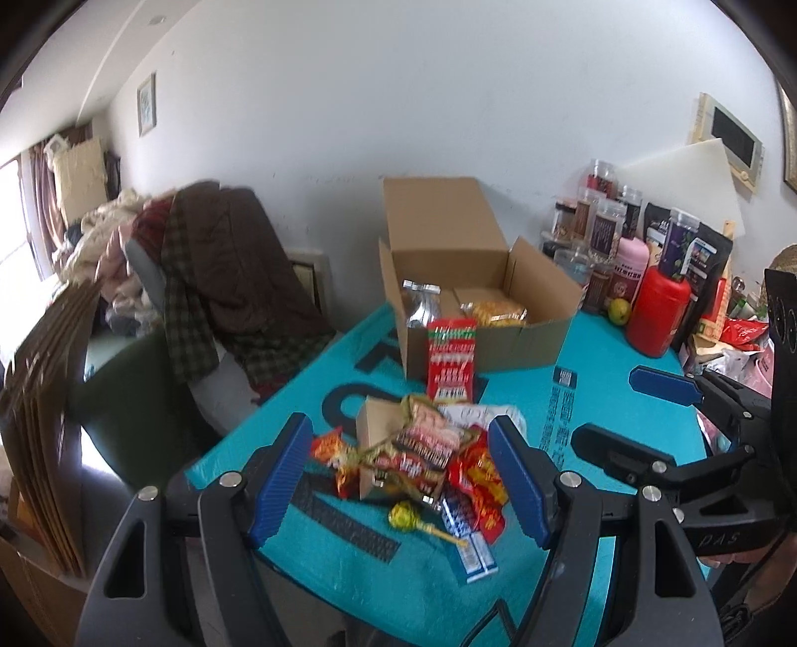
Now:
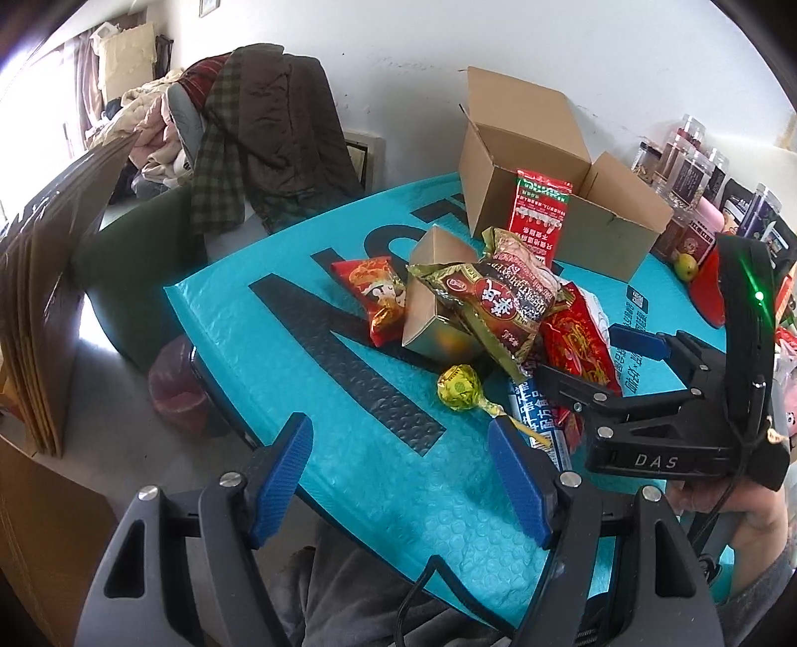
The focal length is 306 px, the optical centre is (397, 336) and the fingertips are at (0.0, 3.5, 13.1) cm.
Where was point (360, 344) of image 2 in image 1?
[334, 497]
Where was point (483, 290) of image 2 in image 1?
[400, 463]
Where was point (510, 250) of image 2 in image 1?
[418, 421]
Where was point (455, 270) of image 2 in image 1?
[380, 450]
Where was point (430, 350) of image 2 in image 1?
[379, 496]
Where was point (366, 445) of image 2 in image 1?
[351, 562]
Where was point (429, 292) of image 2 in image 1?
[367, 467]
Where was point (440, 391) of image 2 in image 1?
[391, 522]
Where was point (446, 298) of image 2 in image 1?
[376, 473]
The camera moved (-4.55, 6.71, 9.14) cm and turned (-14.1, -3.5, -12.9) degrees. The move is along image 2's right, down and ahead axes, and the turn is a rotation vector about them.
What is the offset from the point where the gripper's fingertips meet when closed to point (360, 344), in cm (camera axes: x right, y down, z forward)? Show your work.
Same point in image 1: (334, 497)
Lens distortion: too large to triangulate
Estimated depth ≈ 20.5 cm
Right of the camera = (x - centre x) * depth / focal length = (360 - 397) * 20.5 / 306 = -2.5 cm
Down from the camera = (y - centre y) * depth / focal length = (344 - 336) * 20.5 / 306 = 0.5 cm
From the fingertips = (right, down, depth) - fingertips = (-2.5, 0.5, 20.5) - (0.0, 3.5, 13.1) = (-2.5, -3.0, 7.4) cm
Between the fingers? no
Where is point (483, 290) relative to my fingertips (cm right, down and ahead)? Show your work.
Same point in image 1: (400, 463)
Lens distortion: too large to triangulate
Estimated depth ≈ 15.9 cm
Right of the camera ≈ 4.7 cm
Down from the camera ≈ -2.5 cm
From the fingertips = (right, down, depth) - fingertips = (4.7, -2.5, 15.9) - (0.0, 3.5, 13.1) = (4.7, -6.0, 2.8) cm
Between the fingers? no
